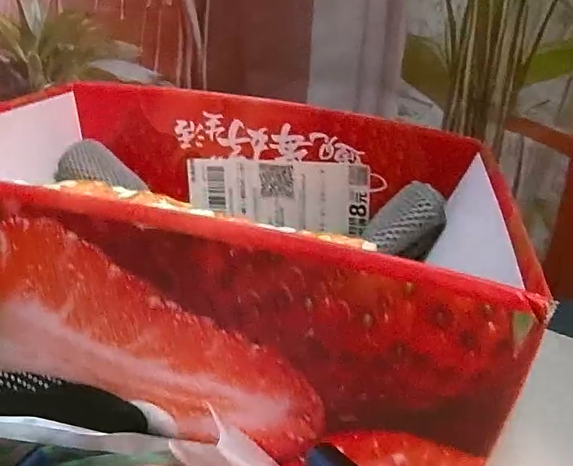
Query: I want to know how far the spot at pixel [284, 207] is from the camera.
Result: 405 mm
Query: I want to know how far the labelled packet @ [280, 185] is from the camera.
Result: 400 mm
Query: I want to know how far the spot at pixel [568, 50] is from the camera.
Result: 495 mm
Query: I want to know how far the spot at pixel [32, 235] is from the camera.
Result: 189 mm
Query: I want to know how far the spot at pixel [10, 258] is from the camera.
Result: 195 mm
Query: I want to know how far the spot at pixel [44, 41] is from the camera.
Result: 619 mm
